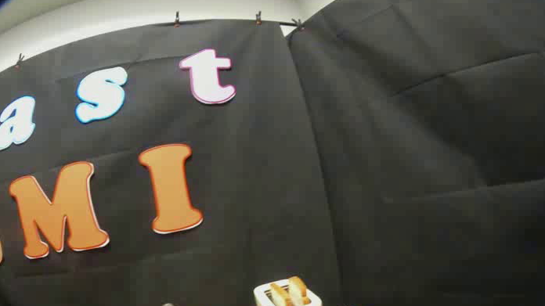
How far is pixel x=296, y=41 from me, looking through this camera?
1088 millimetres.

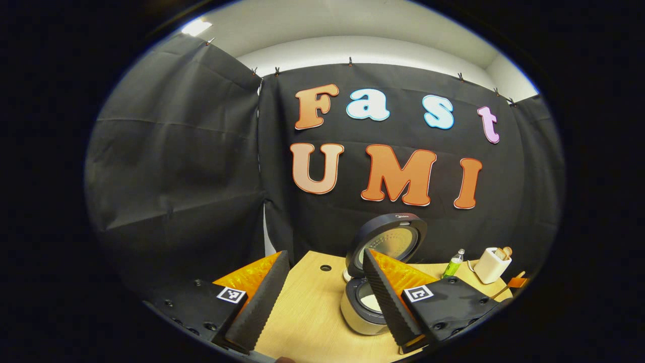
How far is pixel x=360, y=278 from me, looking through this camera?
423 millimetres.

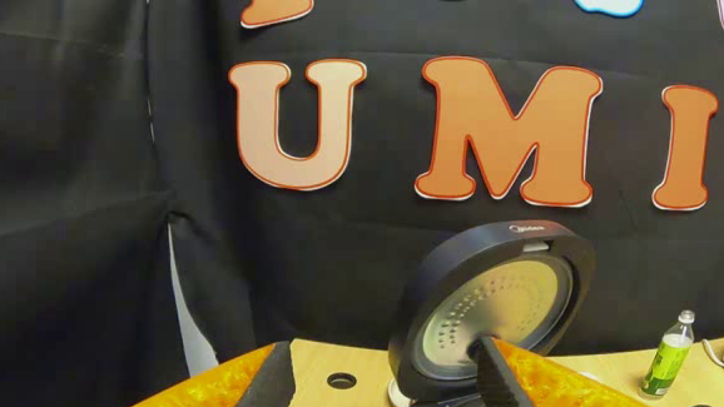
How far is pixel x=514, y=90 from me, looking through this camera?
721 millimetres.

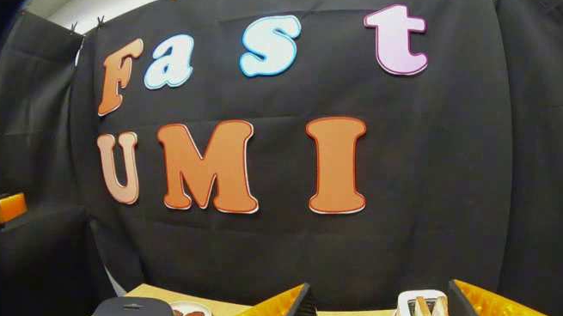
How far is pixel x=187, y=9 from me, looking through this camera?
901 millimetres.

